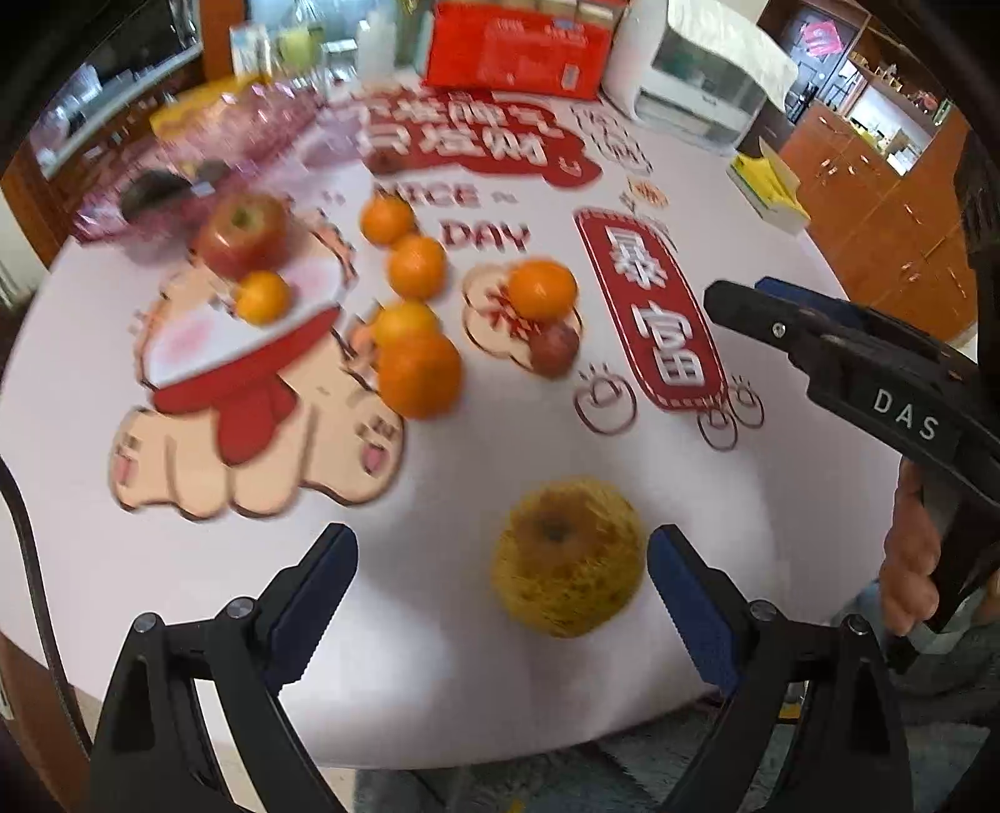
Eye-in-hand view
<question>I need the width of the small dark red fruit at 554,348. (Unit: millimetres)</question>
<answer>29</answer>
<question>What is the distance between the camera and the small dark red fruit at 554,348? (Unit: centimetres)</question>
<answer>21.1</answer>
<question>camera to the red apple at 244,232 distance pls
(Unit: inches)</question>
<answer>7.2</answer>
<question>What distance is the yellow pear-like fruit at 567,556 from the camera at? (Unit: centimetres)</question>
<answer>14.0</answer>
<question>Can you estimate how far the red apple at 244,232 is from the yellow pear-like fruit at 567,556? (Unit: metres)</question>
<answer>0.258</answer>
